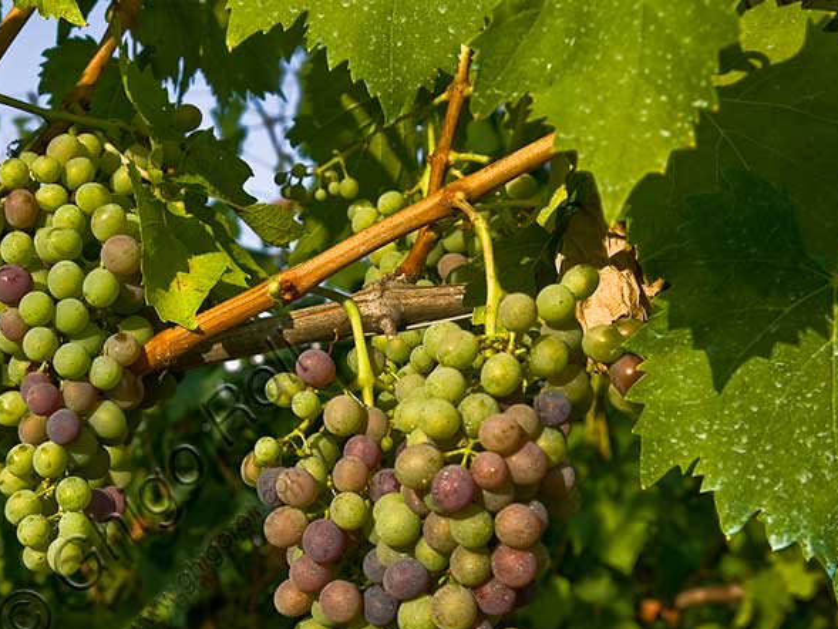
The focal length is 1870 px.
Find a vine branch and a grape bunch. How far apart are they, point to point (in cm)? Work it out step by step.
Vine branch: pixel (339, 256), depth ≈ 60.9 cm
Grape bunch: pixel (417, 538), depth ≈ 59.8 cm
Offset across the image ≈ 9.5 cm
Depth offset = 60.9 − 59.8 = 1.1 cm
Total distance = √(offset across the image² + depth offset²) = √(9.5² + 1.1²) = 9.6 cm
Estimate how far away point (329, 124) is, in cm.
83.5
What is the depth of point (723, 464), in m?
0.567
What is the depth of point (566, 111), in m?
0.514
